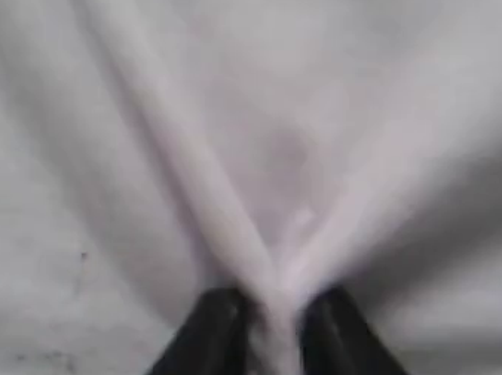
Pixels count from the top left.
(1) tcp to the white T-shirt at column 287, row 48 along the approach axis, how far
Solution: 1.3 cm
